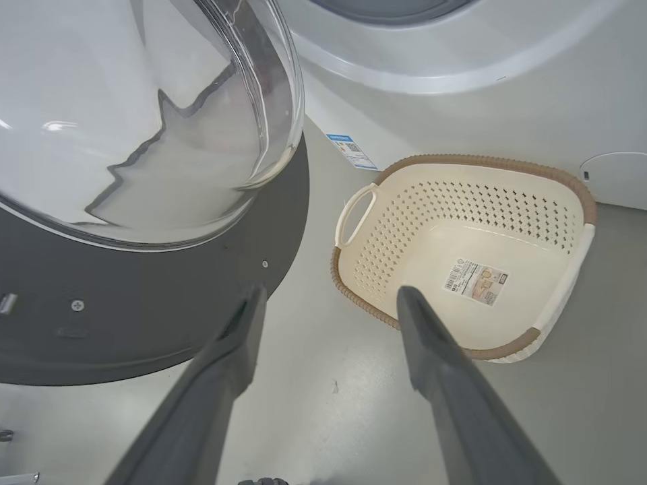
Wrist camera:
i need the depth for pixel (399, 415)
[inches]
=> Around 18.4 in
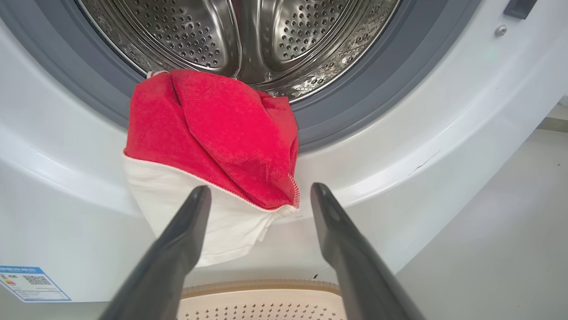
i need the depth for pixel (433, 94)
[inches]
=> Around 8.9 in
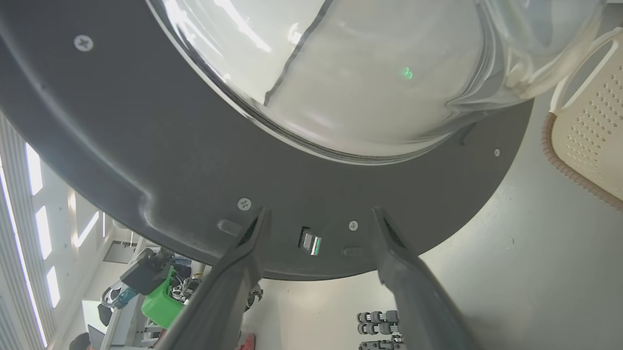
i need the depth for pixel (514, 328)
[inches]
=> Around 15.7 in
